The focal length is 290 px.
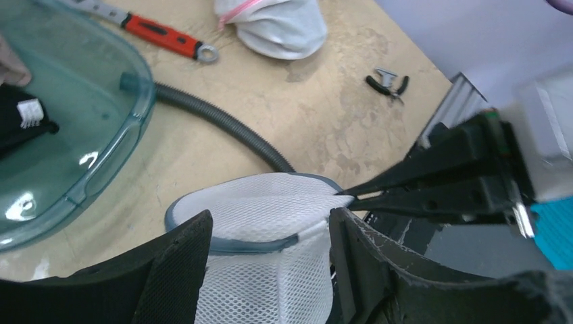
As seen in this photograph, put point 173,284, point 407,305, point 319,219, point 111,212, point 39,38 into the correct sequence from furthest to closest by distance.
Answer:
point 39,38, point 111,212, point 319,219, point 173,284, point 407,305

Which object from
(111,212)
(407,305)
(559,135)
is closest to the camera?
(407,305)

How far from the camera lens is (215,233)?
20.1 centimetres

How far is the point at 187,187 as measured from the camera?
37.5 cm

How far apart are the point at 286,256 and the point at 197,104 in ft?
0.875

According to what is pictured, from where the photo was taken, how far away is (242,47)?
0.483m

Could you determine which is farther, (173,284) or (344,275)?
(344,275)

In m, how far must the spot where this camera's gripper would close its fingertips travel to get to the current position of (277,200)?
0.079

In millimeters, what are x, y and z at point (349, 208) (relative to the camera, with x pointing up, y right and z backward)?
(-35, 48, -236)

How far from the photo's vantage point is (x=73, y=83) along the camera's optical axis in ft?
1.184

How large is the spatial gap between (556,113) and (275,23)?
14.89 inches

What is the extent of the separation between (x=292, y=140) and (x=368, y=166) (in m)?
0.146

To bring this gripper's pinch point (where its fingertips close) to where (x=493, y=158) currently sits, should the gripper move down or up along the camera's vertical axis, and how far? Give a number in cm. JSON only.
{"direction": "up", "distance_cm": 2.9}

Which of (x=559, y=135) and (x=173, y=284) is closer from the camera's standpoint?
(x=173, y=284)

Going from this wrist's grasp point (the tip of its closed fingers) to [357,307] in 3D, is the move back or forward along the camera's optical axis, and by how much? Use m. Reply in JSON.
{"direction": "back", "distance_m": 0.038}

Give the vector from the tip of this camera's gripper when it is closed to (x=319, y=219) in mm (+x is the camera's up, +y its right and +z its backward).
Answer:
(-15, 29, -65)

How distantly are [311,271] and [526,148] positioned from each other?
168mm

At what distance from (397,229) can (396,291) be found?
1.437ft

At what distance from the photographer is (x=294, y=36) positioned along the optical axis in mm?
437

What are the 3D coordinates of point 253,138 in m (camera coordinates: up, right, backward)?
(0.038, -0.053, -0.409)

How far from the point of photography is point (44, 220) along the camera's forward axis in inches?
9.39

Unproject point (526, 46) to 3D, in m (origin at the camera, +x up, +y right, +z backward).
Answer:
(0.246, 0.487, -0.595)

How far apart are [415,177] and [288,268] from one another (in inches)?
4.54

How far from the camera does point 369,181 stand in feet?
0.760

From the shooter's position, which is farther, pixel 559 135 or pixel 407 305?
pixel 559 135

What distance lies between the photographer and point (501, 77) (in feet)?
2.179

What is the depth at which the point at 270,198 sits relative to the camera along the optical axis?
0.231 m
